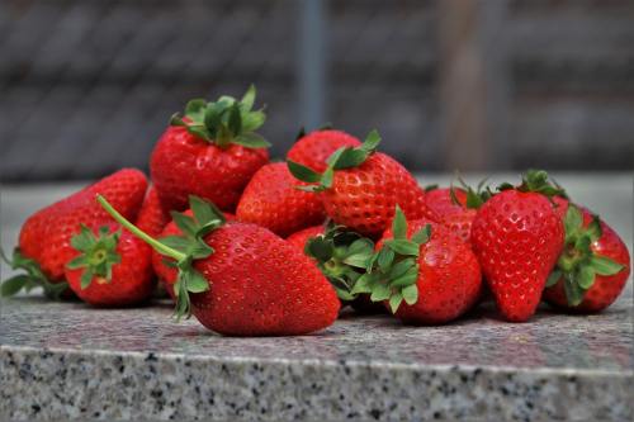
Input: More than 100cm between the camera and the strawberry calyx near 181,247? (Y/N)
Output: N
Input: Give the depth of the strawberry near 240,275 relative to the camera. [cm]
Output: 46.1cm
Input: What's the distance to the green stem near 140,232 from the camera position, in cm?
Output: 46.8cm
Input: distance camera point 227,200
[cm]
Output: 53.4cm
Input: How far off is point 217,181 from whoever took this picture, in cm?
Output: 52.9cm
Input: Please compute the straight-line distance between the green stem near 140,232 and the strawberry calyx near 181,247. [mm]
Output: 22mm
